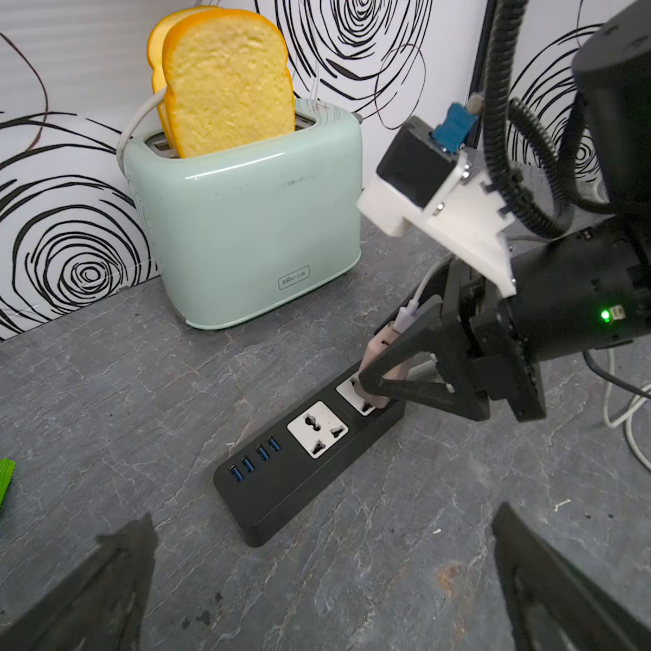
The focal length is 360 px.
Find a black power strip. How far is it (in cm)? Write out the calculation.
Position in the image: (282, 468)
Edge pixels: (277, 419), (332, 480)
Span in pixels = √((332 − 277)² + (480 − 419)²) = 82 px
Actual span ≈ 5.7 cm
Depth = focal length × actual span / span in pixels = 360 × 5.7 / 82 = 25.0 cm
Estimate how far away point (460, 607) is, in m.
0.22
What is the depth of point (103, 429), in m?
0.31
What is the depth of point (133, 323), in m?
0.41
